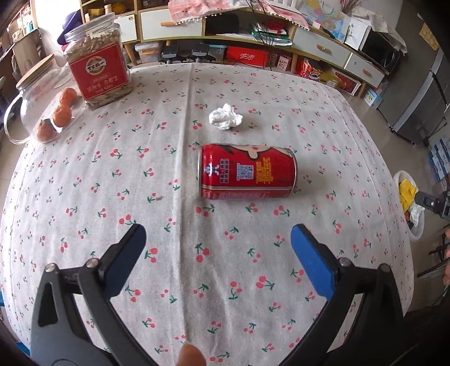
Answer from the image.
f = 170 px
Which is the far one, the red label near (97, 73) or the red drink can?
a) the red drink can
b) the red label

b)

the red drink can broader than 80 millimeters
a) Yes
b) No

b)

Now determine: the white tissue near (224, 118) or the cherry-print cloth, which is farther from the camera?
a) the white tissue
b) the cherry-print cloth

a)

